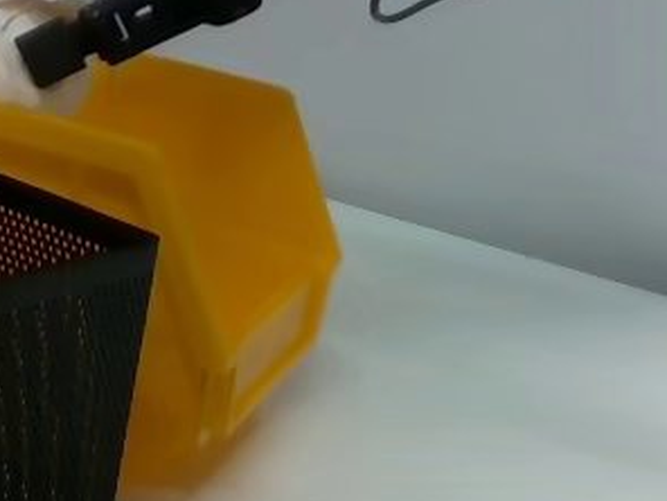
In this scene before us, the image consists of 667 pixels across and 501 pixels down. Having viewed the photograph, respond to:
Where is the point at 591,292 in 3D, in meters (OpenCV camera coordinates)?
(0.144, 0.023, 0.786)

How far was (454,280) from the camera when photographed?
2.484 ft

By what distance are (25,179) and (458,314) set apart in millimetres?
326

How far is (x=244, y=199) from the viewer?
0.541 m

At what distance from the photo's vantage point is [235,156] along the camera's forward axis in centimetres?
53.7

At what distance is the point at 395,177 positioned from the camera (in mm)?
875

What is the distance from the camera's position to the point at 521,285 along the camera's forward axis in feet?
2.539

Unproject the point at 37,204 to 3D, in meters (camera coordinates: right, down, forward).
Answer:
(-0.083, -0.013, 0.380)

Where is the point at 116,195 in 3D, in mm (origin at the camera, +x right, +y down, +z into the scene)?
(-67, -17, 416)

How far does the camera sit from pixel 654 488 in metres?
0.553

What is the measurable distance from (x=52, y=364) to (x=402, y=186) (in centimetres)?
55.6

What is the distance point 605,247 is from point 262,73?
0.239 meters

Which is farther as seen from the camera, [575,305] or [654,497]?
[575,305]

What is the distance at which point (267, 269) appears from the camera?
0.537m

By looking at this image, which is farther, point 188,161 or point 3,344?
point 188,161

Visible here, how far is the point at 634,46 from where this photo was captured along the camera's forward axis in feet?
2.712

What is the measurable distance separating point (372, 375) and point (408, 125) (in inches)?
11.71

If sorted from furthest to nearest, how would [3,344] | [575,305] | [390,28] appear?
[390,28] > [575,305] > [3,344]

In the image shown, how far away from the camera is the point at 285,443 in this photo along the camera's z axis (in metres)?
0.517

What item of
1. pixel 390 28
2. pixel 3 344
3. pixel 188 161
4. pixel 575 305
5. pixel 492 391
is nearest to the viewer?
pixel 3 344

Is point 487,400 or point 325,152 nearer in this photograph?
point 487,400

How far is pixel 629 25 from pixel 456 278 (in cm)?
19.2

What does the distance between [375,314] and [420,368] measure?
0.063 metres
